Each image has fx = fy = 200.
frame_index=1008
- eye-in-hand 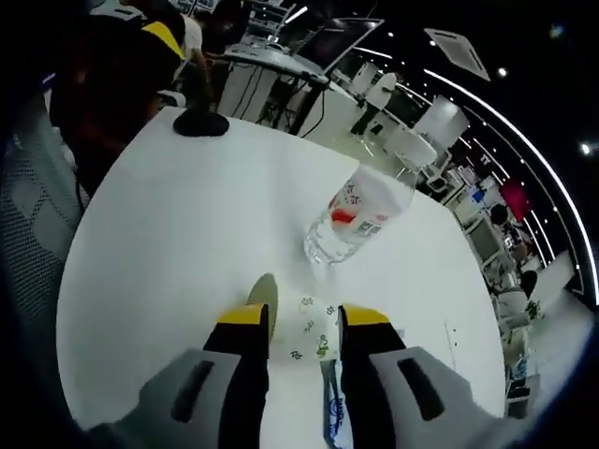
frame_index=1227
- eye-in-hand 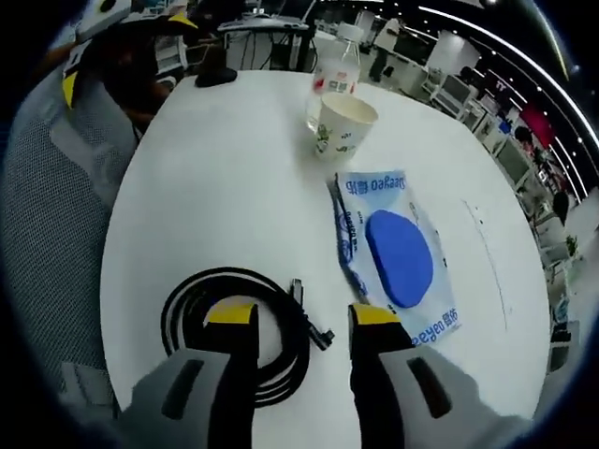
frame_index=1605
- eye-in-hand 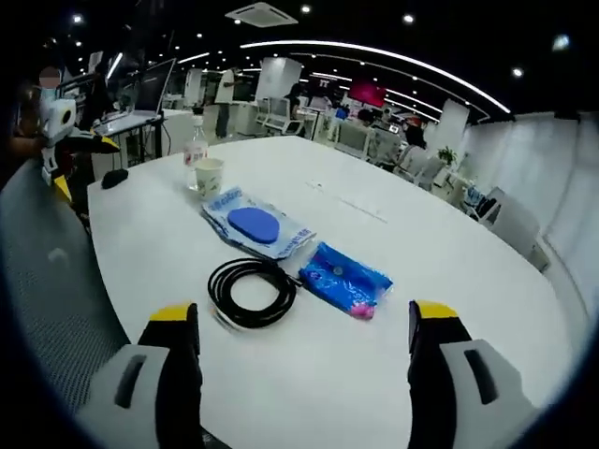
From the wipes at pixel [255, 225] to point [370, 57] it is 580.4 cm.
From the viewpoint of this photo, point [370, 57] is 369.8 cm away.
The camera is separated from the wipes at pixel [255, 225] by 36.7 cm.
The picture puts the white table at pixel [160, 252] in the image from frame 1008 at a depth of 15.2 cm.
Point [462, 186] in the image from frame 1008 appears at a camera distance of 267.4 cm.
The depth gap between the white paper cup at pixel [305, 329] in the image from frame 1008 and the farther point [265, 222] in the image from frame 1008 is 6.1 cm.
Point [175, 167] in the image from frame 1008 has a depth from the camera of 22.0 cm.
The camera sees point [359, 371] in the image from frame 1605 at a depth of 18.5 cm.
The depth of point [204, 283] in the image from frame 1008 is 16.0 cm.
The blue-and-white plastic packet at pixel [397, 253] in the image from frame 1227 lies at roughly 19.0 cm from the camera.
